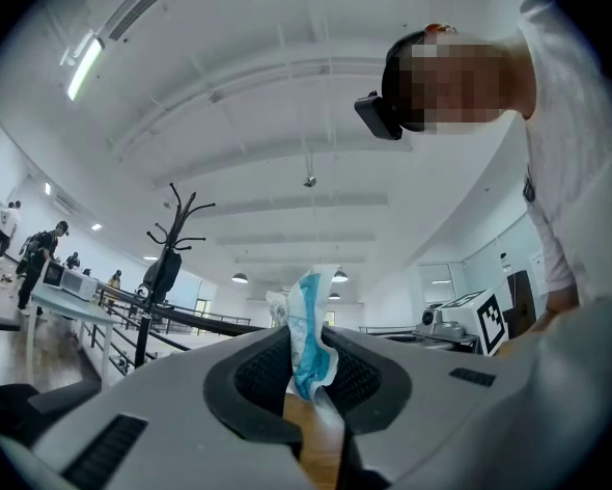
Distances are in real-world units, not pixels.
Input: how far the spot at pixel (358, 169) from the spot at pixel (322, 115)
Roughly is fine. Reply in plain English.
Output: Close to 1.3 meters.
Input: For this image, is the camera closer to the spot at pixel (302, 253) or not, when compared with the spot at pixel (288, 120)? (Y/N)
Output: N
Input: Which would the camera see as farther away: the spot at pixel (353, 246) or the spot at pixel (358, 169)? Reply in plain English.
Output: The spot at pixel (353, 246).
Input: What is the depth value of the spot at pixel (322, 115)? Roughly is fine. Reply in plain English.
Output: Close to 2.1 meters.
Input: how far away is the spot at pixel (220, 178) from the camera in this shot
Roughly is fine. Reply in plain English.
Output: Its depth is about 3.2 meters.
